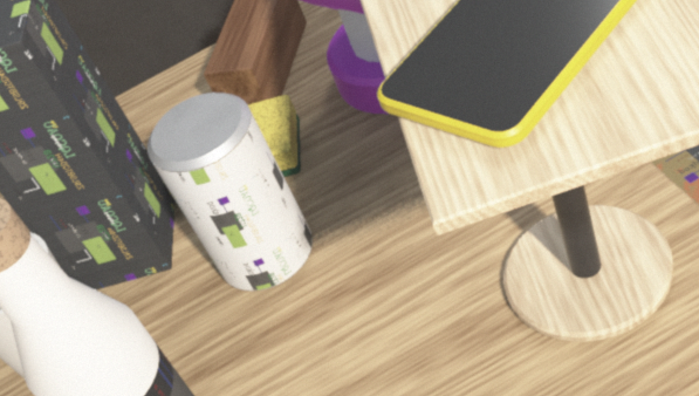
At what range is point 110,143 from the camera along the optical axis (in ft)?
2.313

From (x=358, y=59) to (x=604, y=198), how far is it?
0.216 metres

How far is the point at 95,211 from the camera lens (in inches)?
27.90

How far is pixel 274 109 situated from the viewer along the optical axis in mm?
797

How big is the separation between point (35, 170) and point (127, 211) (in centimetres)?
6.4

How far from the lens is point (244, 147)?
2.097 feet

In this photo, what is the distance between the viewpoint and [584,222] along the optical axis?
598mm

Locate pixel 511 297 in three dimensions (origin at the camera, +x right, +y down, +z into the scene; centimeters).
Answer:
(9.5, 5.8, 63.8)

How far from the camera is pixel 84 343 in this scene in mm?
502

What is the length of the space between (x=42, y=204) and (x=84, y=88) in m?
0.080

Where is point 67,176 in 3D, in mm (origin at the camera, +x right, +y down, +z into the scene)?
(-176, -14, 686)

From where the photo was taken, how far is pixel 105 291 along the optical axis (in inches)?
29.87

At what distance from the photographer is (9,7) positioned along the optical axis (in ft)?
2.109
